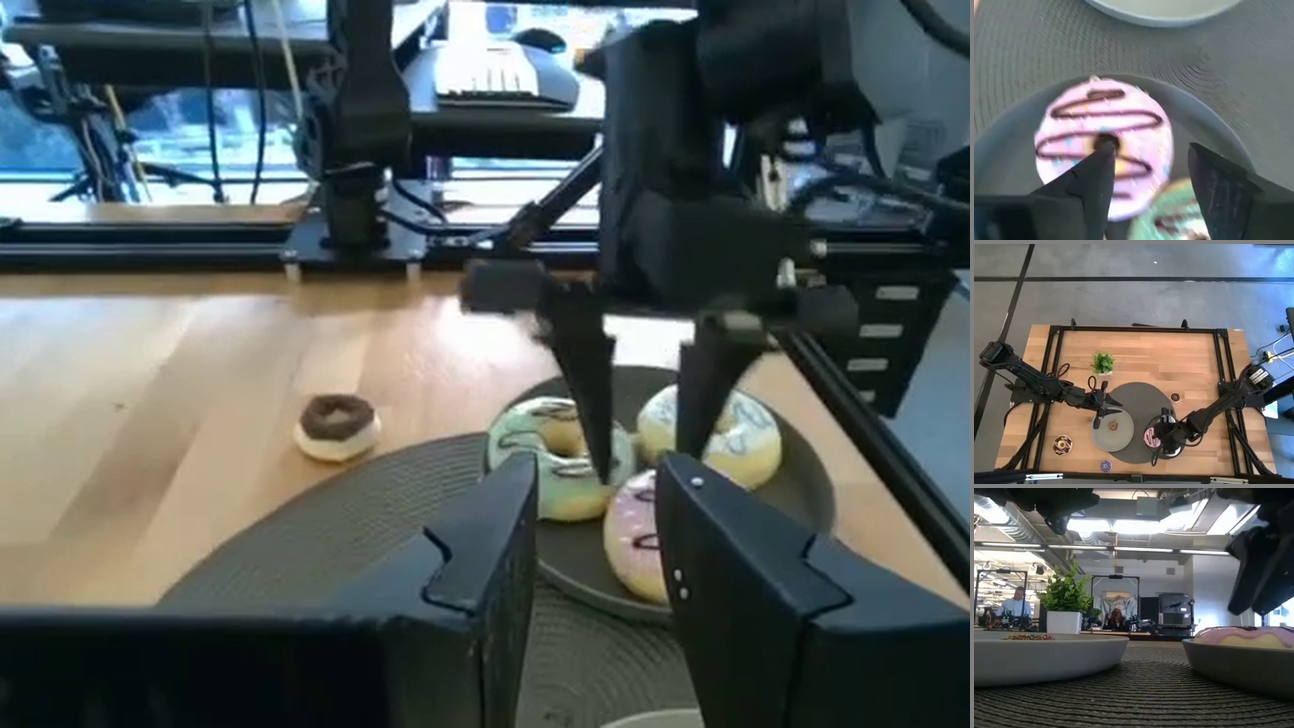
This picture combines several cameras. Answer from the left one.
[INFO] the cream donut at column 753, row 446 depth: 36 cm
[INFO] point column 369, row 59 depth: 52 cm
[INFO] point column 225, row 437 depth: 43 cm
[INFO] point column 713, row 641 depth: 8 cm
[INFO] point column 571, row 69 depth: 110 cm
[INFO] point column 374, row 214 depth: 60 cm
